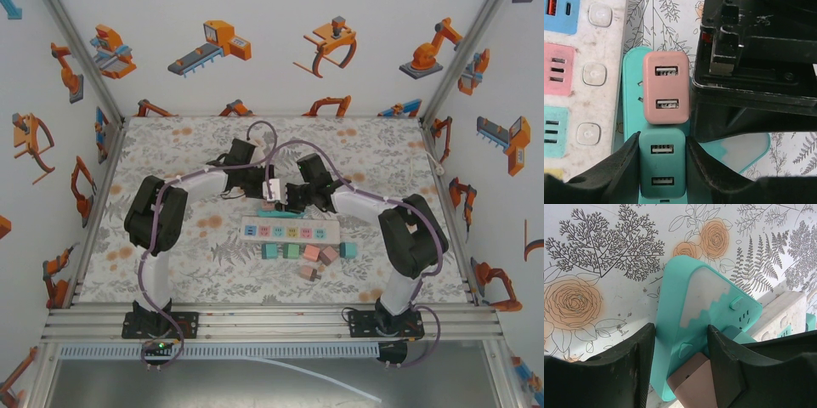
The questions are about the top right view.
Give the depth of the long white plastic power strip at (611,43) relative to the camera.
The long white plastic power strip at (611,43) has a depth from the camera of 15.9 cm.

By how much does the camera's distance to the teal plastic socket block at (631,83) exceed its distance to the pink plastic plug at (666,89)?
The teal plastic socket block at (631,83) is farther from the camera than the pink plastic plug at (666,89) by 4.2 cm.

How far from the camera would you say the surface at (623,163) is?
The distance between the lens and the surface at (623,163) is 9.1 cm.

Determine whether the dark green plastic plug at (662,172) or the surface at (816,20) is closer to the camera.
Between the dark green plastic plug at (662,172) and the surface at (816,20), the one closer to the camera is the surface at (816,20).

